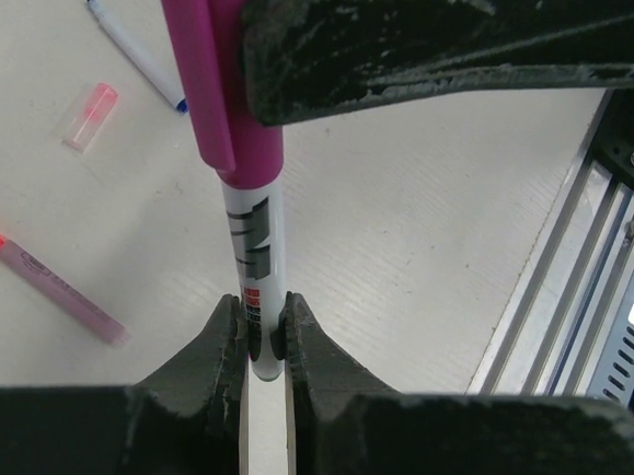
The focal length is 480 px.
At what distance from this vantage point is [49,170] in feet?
0.816

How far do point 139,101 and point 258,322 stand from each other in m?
0.205

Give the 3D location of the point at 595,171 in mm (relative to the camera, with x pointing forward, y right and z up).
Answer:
(397, 220, 53)

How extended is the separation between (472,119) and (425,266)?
0.382 feet

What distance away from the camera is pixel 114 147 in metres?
0.263

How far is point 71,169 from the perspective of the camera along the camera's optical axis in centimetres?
25.3

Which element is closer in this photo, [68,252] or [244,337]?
[244,337]

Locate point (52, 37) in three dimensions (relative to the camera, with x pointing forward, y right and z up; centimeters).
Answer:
(25.8, -15.2, 11.5)

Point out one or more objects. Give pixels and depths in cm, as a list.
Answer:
- white pen (253, 242): 9.5 cm
- pale pink cap (91, 117): 26.0 cm
- magenta pen cap (215, 95): 6.1 cm

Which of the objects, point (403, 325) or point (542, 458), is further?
point (403, 325)

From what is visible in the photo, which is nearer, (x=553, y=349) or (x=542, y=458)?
(x=542, y=458)

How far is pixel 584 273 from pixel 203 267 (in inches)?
11.40

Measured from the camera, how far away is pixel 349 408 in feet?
0.140

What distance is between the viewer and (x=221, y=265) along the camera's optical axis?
0.276 meters

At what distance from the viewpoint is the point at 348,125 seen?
1.046ft

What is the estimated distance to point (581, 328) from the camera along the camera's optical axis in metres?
0.369

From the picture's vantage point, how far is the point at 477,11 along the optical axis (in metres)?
0.057

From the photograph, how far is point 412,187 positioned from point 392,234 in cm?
3.7
